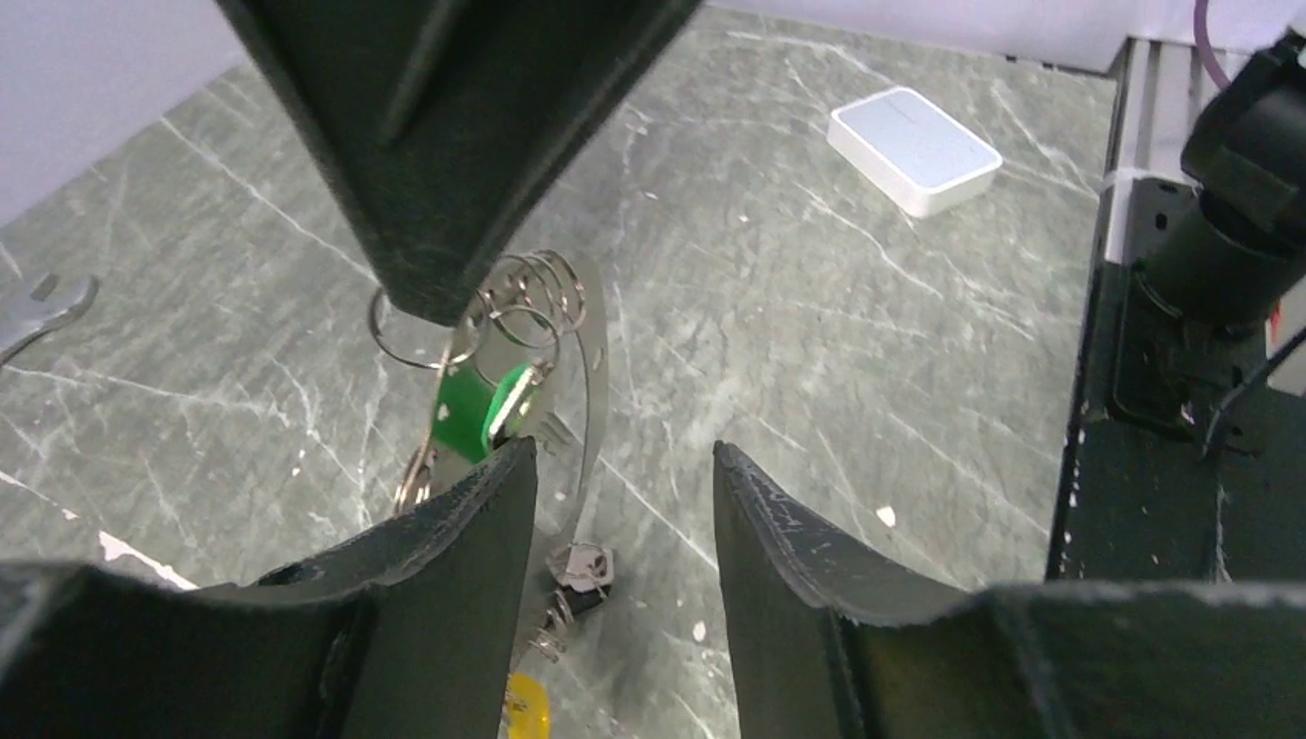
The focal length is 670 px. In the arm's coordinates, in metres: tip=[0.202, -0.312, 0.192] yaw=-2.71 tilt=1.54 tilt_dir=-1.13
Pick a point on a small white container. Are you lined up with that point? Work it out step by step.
Small white container: at (909, 147)
Where the gripper would land if lowered straight down: (660, 659)
Offset right in the picture ≈ 0.168 m
Offset up in the picture ≈ 0.318 m
Picture right, in the arm's axes = (cos(yaw), sin(yaw)) = (cos(-2.71), sin(-2.71)) = (-0.908, -0.418)
Picture up, in the arm's axes = (-sin(yaw), cos(yaw)) = (0.418, -0.908)
Move = offset right * picture right + offset up * picture up = 0.168 * (-0.908, -0.418) + 0.318 * (0.418, -0.908) = (-0.020, -0.359) m
Target = tip + move = (0.202, -0.312) + (-0.020, -0.359) = (0.182, -0.671) m
Length of the move = sqrt((-0.020)^2 + (-0.359)^2) = 0.360 m
Lined up (within 0.02 m)? 0.360 >= 0.02, so no
